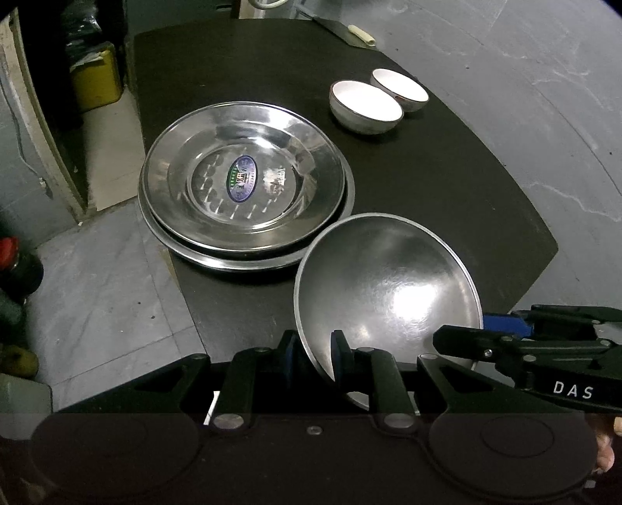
Am I right that the black table seen at x=427, y=175 is closer to the camera than the pale handle seen at x=361, y=35, or not?
[a] No [b] Yes
[b]

Is the separation between point x=344, y=446 and the camera under 34 mm?
[a] No [b] Yes
[a]

How far back from the lens is point x=386, y=182?
[a] 2467 mm [b] 282 mm [c] 1197 mm [d] 581 mm
[b]

depth from camera for the steel bowl seen at x=388, y=287
[a] 188 mm [b] 271 mm
[a]

Please compare point x=473, y=179 and point x=486, y=130 and say which is nearer to the camera.
[a] point x=473, y=179 [b] point x=486, y=130
[a]

